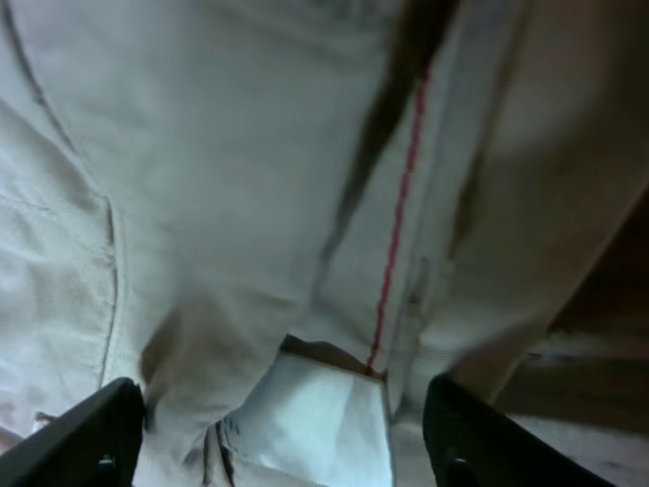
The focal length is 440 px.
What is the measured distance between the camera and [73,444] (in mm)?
63

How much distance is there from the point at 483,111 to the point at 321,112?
0.025 metres

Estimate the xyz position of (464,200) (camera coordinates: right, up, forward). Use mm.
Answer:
(23, 7, 76)

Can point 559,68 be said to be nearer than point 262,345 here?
Yes

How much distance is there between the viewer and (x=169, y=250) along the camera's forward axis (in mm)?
86

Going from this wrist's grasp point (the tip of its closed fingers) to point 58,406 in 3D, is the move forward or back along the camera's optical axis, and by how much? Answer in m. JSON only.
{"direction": "forward", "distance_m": 0.018}

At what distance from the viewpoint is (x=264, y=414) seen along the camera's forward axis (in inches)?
4.01

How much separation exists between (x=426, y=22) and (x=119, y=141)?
0.186 ft

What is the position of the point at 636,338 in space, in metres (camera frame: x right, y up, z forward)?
(0.053, -0.016, 0.080)

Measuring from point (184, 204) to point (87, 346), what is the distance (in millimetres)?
49

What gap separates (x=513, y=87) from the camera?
0.068 metres

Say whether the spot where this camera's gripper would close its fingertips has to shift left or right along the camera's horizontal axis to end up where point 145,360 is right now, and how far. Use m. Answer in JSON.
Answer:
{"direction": "left", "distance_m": 0.032}

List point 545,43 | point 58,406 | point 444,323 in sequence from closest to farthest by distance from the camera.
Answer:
point 545,43 < point 444,323 < point 58,406

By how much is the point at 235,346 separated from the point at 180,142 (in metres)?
0.044

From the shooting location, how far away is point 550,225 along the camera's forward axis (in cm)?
7.6

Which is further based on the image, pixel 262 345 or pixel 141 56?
pixel 262 345

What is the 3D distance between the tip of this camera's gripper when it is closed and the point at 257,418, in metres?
0.013

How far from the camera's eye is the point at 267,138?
0.074 meters

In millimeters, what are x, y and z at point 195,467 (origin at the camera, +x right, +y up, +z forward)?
(-33, -58, 110)

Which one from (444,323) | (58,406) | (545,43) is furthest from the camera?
(58,406)

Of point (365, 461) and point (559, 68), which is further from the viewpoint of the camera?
point (365, 461)

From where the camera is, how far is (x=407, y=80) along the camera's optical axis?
0.068 meters

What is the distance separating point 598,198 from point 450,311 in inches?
1.20

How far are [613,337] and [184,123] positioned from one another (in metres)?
0.084

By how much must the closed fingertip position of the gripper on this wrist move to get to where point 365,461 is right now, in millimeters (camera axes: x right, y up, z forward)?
(19, -15, 7)

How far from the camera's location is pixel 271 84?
0.071 meters

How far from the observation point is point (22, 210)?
9.1 cm
